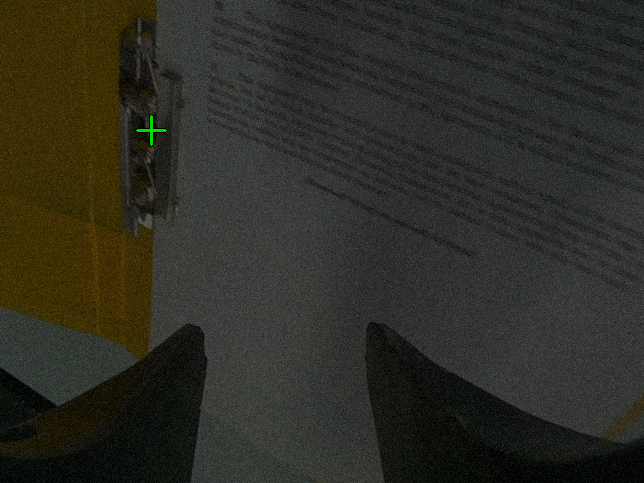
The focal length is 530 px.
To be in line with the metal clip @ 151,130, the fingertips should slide 5.7cm to the left.
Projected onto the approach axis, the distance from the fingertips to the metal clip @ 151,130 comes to 10.7cm.
